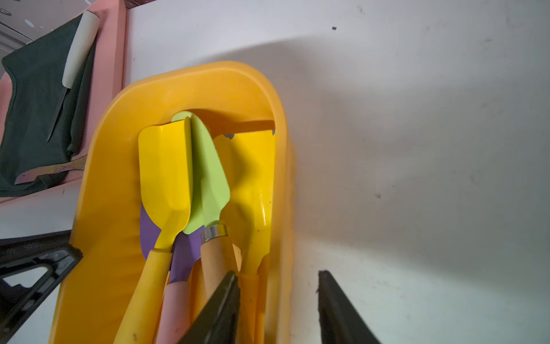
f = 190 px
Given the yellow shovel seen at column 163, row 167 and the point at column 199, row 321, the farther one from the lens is the yellow shovel seen at column 163, row 167.
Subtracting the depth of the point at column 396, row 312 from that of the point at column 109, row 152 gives 1.1 in.
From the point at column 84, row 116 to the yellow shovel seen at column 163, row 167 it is 9.2 in.
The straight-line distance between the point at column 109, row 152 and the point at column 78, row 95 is 9.0 in.
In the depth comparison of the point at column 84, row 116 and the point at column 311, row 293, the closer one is the point at column 311, row 293.
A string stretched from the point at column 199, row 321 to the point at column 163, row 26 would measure 12.3 in.
